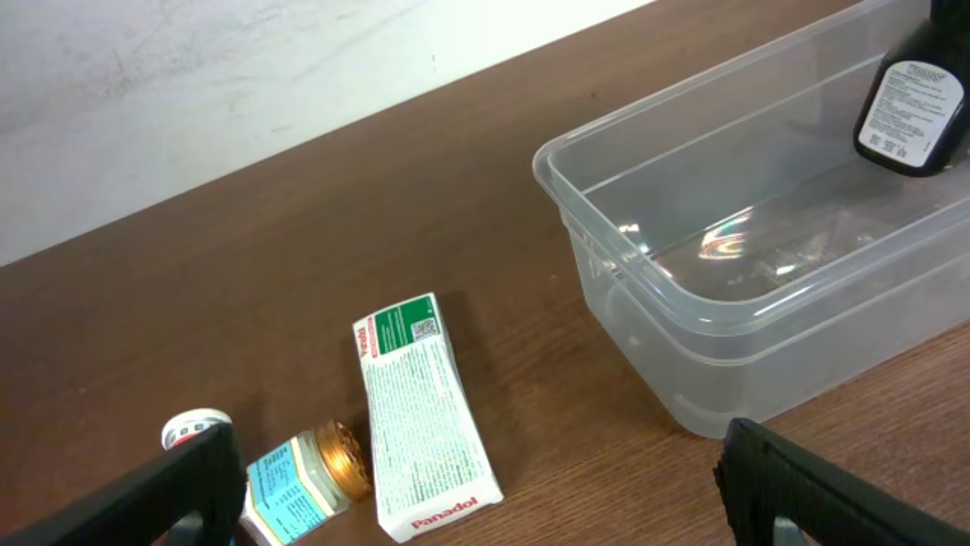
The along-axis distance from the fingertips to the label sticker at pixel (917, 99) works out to 139 millimetres.
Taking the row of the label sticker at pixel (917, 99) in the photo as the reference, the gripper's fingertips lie below it.
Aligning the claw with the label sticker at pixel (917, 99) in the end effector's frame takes 176 millimetres to the right and 49 millimetres up.
